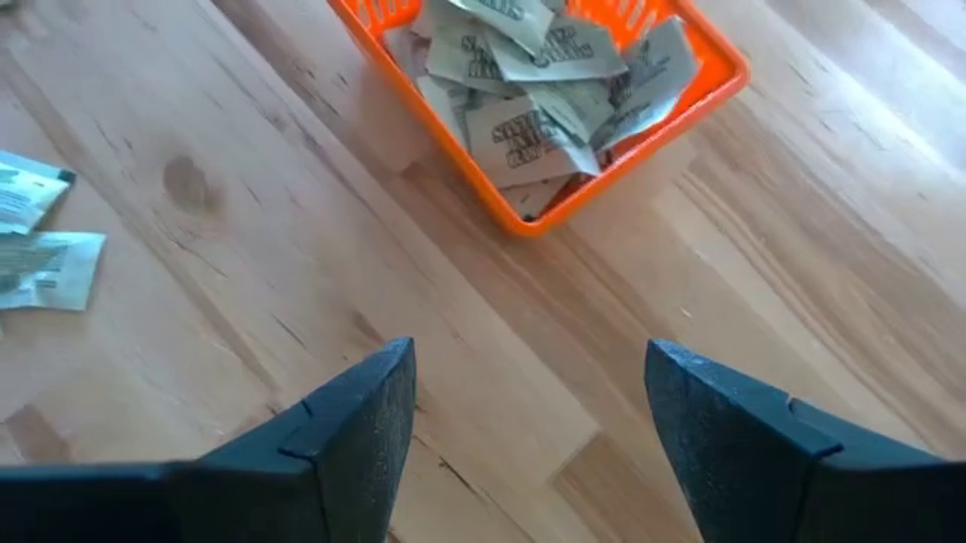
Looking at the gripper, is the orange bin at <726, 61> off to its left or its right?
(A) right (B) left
(A)
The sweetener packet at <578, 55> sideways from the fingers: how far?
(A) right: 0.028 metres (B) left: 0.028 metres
(A)
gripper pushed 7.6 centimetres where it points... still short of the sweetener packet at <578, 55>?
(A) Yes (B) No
(A)
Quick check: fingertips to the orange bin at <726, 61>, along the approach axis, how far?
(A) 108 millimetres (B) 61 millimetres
(A)
